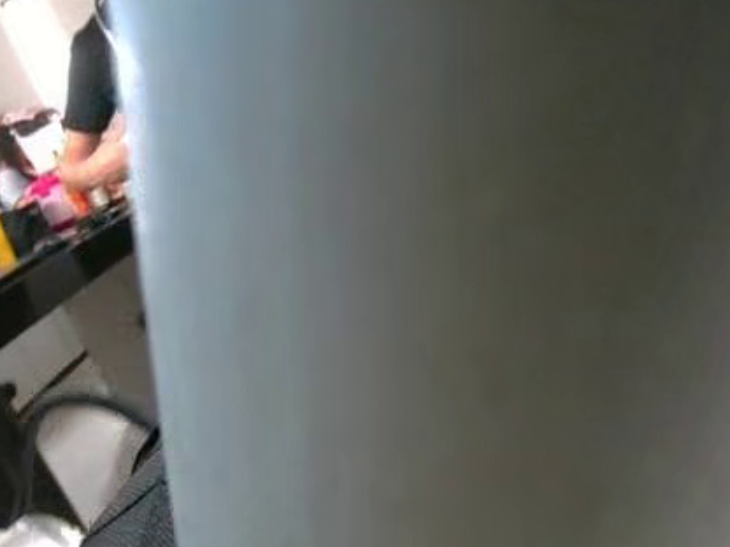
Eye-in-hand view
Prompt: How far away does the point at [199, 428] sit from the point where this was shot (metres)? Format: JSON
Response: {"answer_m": 0.059}

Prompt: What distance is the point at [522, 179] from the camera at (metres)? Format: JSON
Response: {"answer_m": 0.048}

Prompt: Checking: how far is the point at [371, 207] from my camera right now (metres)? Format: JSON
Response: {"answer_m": 0.049}

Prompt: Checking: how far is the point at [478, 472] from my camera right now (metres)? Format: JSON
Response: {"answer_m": 0.052}

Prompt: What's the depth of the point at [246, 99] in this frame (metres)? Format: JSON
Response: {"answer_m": 0.051}

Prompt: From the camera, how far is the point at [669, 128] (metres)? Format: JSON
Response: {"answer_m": 0.048}

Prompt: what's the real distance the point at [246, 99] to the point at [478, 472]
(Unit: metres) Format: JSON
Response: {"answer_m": 0.032}

